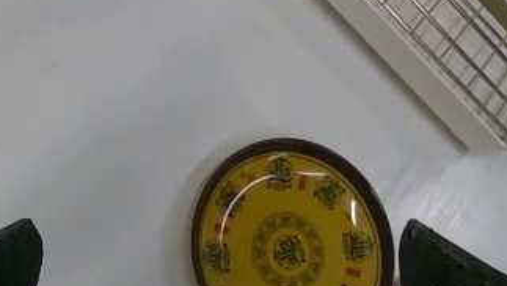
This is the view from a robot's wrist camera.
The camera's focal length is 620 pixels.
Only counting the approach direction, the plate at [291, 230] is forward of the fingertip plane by 15.4 centimetres.
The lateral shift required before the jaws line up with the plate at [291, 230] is 4.0 centimetres to the right.
